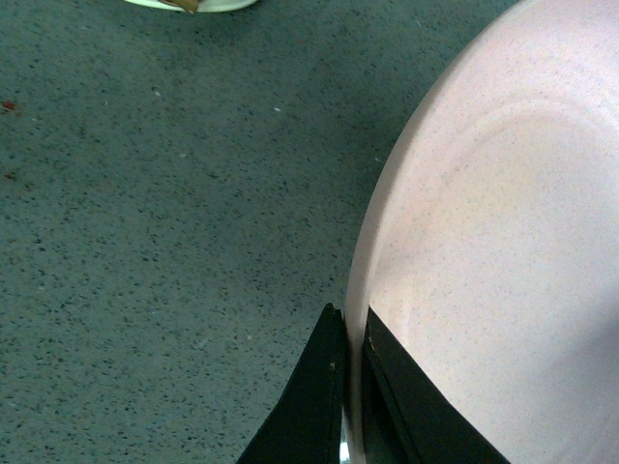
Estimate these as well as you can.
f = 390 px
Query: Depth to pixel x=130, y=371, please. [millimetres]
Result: 235
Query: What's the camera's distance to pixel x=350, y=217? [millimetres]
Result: 291
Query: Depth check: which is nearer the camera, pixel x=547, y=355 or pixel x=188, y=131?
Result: pixel x=547, y=355
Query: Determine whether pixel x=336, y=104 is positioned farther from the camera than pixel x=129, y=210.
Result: yes
